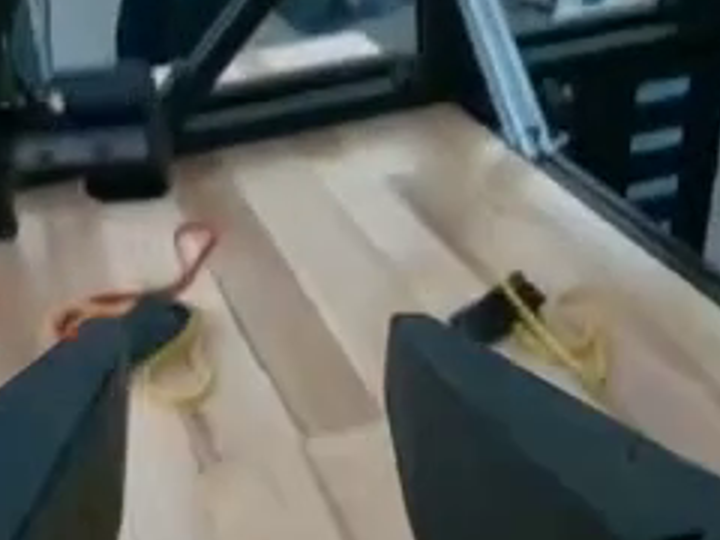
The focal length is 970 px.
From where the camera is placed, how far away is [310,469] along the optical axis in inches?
16.68

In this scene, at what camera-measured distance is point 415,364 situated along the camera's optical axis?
0.316 feet

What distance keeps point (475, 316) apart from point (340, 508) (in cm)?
12.9

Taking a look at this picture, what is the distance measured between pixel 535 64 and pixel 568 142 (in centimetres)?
7.2

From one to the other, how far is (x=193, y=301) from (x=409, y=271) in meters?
0.119

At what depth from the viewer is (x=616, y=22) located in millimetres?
800

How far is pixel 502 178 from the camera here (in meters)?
0.636

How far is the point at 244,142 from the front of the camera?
69.2 cm

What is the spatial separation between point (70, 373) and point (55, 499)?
2.0cm

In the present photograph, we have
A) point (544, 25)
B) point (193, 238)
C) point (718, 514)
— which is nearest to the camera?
point (718, 514)

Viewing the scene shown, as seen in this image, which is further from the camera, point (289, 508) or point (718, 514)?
point (289, 508)

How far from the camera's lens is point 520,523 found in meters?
0.079

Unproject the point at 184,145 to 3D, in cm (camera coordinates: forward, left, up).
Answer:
(67.8, 12.5, 8.8)

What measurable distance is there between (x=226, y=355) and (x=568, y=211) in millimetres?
232

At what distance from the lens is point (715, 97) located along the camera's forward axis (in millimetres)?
810

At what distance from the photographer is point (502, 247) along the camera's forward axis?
567mm

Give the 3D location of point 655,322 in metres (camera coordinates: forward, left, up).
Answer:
(0.509, -0.140, -0.024)

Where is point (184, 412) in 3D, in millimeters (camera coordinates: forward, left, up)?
(453, 83, -66)

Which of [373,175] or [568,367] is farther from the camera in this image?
[373,175]

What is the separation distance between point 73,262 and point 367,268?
174 millimetres

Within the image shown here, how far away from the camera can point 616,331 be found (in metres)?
0.502

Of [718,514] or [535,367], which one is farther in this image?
[535,367]

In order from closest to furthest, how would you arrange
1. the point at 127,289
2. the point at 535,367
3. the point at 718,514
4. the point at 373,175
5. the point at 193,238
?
the point at 718,514, the point at 535,367, the point at 127,289, the point at 193,238, the point at 373,175
